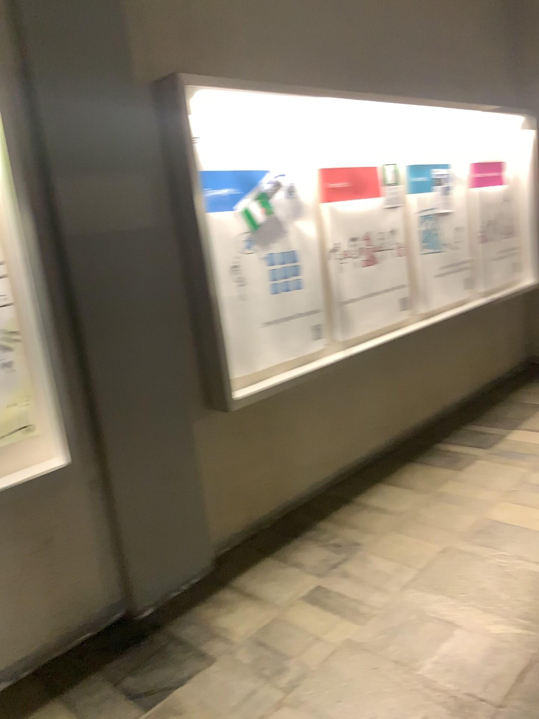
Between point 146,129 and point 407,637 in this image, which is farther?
point 146,129

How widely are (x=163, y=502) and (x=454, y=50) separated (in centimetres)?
352

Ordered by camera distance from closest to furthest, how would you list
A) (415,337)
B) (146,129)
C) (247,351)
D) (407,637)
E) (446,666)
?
(446,666)
(407,637)
(146,129)
(247,351)
(415,337)

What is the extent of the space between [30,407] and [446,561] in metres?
1.86

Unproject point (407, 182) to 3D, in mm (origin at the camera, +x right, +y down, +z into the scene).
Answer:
(869, -1058, 3756)

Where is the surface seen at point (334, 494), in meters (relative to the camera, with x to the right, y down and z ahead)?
(0.38, 0.81, 3.42)

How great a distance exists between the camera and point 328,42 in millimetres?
3545

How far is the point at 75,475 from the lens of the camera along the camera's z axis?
2350mm

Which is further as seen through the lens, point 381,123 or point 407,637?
point 381,123

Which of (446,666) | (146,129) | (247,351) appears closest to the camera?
(446,666)

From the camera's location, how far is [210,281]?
267 cm

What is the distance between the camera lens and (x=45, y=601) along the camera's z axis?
2332mm

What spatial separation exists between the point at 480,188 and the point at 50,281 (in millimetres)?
3216

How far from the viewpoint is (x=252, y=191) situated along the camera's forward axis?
2.75 meters

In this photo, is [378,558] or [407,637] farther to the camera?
[378,558]

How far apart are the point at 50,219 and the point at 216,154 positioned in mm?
946

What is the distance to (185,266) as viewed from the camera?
2.62m

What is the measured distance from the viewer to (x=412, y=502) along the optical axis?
3.22 m

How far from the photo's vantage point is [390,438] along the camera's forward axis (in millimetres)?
3908

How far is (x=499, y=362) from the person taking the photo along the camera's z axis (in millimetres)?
4656

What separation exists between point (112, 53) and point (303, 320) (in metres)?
1.58

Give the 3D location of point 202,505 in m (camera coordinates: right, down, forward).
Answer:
(-0.30, 0.71, 2.76)

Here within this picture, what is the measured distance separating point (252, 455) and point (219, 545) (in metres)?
0.47
